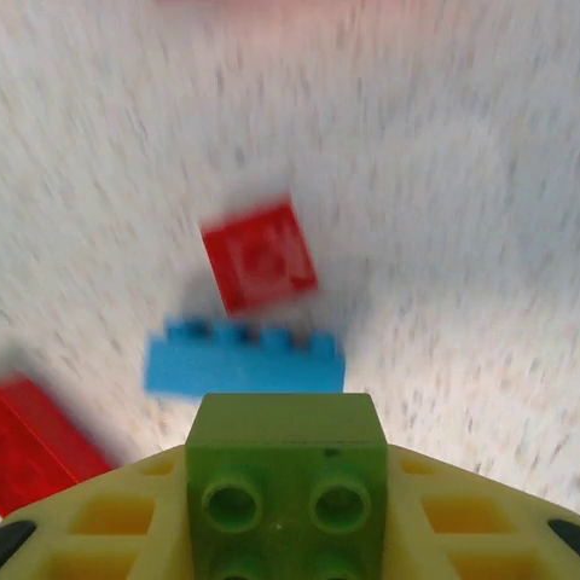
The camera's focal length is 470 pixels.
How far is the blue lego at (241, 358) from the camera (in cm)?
14.9
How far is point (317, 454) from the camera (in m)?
0.069
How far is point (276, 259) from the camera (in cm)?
15.4
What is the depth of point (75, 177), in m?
0.186
